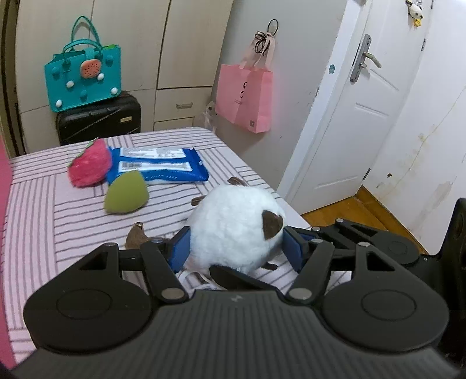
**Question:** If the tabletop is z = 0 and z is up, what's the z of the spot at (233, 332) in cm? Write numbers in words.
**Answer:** Thirteen centimetres.

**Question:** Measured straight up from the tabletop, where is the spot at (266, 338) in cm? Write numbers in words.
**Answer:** Thirteen centimetres.

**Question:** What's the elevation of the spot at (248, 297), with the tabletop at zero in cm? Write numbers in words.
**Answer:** Twelve centimetres.

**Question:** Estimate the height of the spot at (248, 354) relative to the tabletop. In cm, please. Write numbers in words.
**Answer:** Thirteen centimetres.

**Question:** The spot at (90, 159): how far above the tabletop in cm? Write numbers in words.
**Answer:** Four centimetres.

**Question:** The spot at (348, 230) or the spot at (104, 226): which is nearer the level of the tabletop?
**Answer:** The spot at (104, 226).

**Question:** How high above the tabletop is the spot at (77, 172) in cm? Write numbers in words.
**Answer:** Two centimetres.

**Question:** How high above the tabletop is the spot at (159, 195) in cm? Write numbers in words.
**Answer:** Zero centimetres.

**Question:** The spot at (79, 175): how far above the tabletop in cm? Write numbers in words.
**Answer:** Two centimetres.

